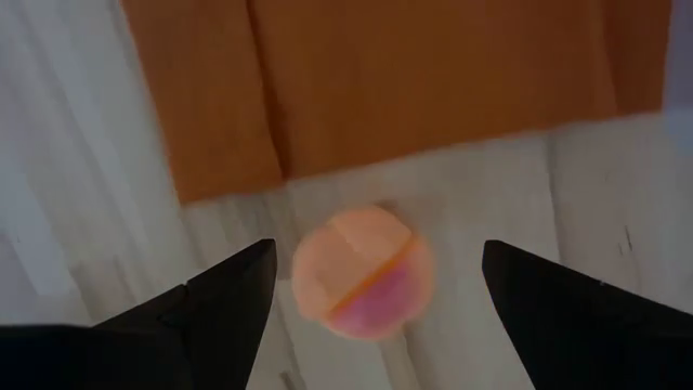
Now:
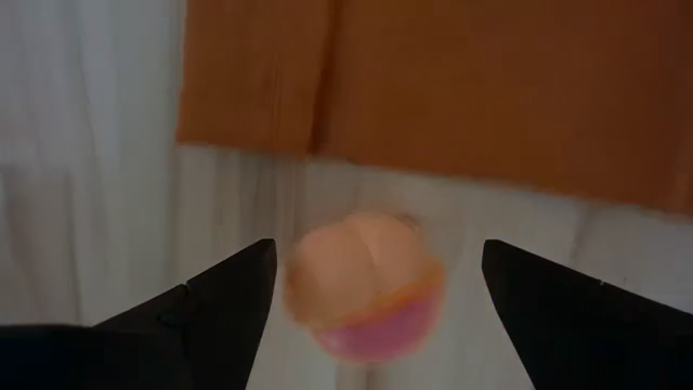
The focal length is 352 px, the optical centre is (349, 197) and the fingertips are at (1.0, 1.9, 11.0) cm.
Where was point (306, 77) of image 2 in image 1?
[259, 119]
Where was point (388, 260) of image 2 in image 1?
[365, 245]
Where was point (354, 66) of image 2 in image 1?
[292, 95]
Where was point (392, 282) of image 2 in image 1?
[375, 261]
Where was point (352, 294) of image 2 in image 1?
[346, 277]
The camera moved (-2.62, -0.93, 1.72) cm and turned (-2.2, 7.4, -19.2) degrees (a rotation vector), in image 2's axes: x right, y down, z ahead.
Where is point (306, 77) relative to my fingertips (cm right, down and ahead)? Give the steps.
In image 1: (259, 119)
Lens distortion: small
Without the rotation = (259, 119) rotated by (2.2, -7.4, 19.2) degrees = (243, 67)
Parallax in x = 243 - 306 = -63 px
Pixels from centre = 243 - 349 = -106 px
Depth = (focal length * move right - pixels from centre * move ahead) / parallax = (352 * (-2.62) - (-106) * 1.72) / (-63) = (-922.24 - (-182.32)) / (-63) = -739.92 / (-63) = 11.7 cm
Right of the camera = (x - centre x) * depth / focal length = (306 - 349) * 11.7 / 352 = -1.4 cm
Down from the camera = (y - centre y) * depth / focal length = (77 - 197) * 11.7 / 352 = -4.0 cm
Offset = (right, down, depth) - fingertips = (-1.4, -4.0, 11.7) - (1.0, 1.9, 11.0) = (-2.4, -5.9, 0.7) cm
Between the fingers? no
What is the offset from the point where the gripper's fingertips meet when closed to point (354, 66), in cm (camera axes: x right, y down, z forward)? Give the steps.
In image 1: (292, 95)
Lens distortion: small
Without the rotation = (292, 95) rotated by (2.2, -7.4, 19.2) degrees = (285, 56)
Parallax in x = 285 - 354 = -69 px
Pixels from centre = 285 - 349 = -64 px
Depth = (focal length * move right - pixels from centre * move ahead) / parallax = (352 * (-2.62) - (-64) * 1.72) / (-69) = (-922.24 - (-110.08)) / (-69) = -812.16 / (-69) = 11.8 cm
Right of the camera = (x - centre x) * depth / focal length = (354 - 349) * 11.8 / 352 = 0.2 cm
Down from the camera = (y - centre y) * depth / focal length = (66 - 197) * 11.8 / 352 = -4.4 cm
Offset = (right, down, depth) - fingertips = (0.2, -4.4, 11.8) - (1.0, 1.9, 11.0) = (-0.8, -6.3, 0.8) cm
Between the fingers? no
